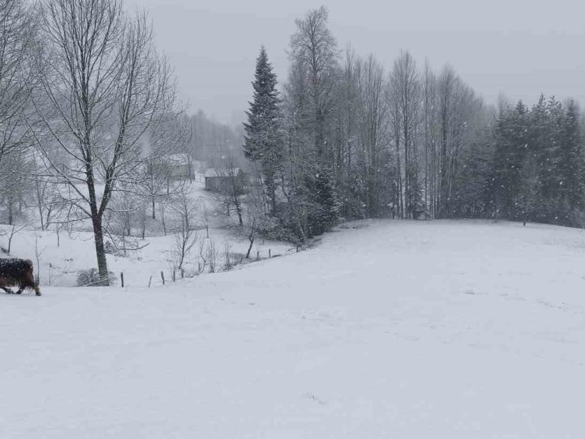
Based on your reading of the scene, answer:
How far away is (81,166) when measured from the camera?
1295 cm

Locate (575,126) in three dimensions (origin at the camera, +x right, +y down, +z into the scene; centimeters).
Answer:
(2996, -983, 3885)

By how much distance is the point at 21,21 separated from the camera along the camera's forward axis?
11385mm

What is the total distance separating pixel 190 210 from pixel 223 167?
15.1 metres

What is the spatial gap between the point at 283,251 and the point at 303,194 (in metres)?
5.28

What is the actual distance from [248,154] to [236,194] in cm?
693

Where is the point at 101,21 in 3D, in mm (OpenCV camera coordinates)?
(-5790, -6000, 11767)

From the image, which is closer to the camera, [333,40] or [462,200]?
[333,40]

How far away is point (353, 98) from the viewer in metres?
37.4

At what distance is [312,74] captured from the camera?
112ft

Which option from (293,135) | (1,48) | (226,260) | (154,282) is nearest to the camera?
(1,48)

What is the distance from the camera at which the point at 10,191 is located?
38.9ft

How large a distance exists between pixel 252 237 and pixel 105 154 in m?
16.8

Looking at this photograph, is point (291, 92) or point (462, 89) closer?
point (291, 92)

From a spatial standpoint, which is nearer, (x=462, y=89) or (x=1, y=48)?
(x=1, y=48)

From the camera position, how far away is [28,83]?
37.1ft

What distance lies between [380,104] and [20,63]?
35789 mm

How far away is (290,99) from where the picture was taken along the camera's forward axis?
33.3m

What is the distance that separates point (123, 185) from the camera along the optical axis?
13.0 metres

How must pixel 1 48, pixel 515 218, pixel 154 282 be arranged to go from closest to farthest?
pixel 1 48
pixel 154 282
pixel 515 218

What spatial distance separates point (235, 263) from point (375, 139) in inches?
912

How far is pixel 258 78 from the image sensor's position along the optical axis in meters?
34.2

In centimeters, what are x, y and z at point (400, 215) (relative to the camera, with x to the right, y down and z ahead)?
(1230, -43, 4240)
